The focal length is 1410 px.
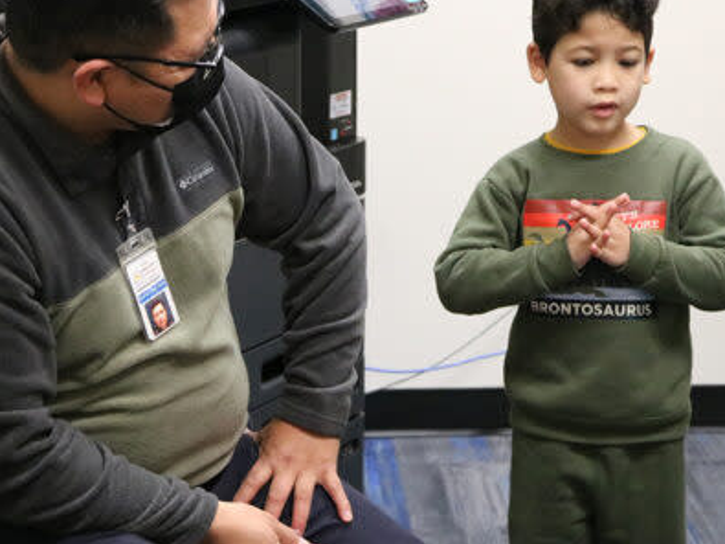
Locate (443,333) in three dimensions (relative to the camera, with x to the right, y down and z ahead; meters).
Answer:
(0.17, 0.13, 2.94)

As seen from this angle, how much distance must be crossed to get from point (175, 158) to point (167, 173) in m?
0.03

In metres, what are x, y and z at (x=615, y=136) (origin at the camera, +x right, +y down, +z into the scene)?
(0.32, -0.17, 1.78)

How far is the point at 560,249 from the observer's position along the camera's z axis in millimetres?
1710

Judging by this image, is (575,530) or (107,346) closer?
(107,346)

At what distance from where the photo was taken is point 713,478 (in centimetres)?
280

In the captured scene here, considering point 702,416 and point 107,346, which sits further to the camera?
point 702,416

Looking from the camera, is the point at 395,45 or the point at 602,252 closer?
the point at 602,252

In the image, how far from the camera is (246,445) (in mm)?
1659

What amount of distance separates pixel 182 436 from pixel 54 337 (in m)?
0.19

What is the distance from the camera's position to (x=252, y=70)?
2060 mm

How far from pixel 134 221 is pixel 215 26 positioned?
0.22 m

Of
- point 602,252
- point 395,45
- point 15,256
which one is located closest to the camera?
point 15,256

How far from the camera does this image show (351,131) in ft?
7.40

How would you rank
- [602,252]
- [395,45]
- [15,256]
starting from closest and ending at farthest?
[15,256]
[602,252]
[395,45]

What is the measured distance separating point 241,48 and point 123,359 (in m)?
0.75

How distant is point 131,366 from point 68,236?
15 centimetres

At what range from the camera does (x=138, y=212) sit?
1470mm

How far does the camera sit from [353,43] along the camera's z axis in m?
2.21

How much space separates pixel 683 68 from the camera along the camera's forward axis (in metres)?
2.80

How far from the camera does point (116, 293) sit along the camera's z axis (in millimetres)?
1402

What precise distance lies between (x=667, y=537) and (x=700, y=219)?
1.35 ft

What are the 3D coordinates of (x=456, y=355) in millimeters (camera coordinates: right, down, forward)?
(196, 175, 2963)
